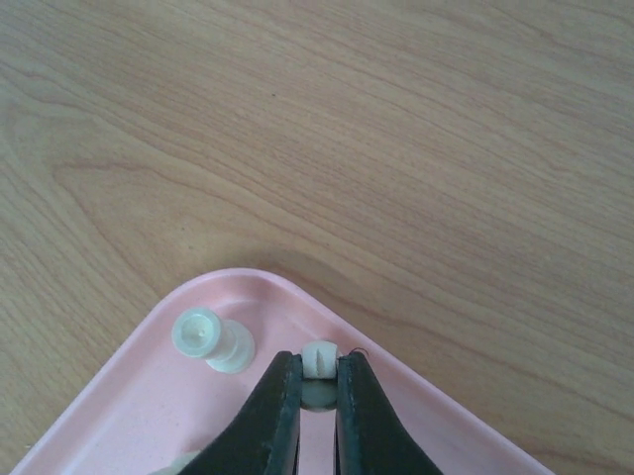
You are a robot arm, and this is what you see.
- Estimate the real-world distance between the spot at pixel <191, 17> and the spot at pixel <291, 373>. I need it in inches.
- 7.7 in
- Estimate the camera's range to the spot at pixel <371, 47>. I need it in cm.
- 17.6 cm
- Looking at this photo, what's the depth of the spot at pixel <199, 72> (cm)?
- 18.4 cm
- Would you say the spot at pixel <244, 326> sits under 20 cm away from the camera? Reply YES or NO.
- YES
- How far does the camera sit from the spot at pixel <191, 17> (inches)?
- 7.9 in
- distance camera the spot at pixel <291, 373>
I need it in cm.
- 7.8 cm
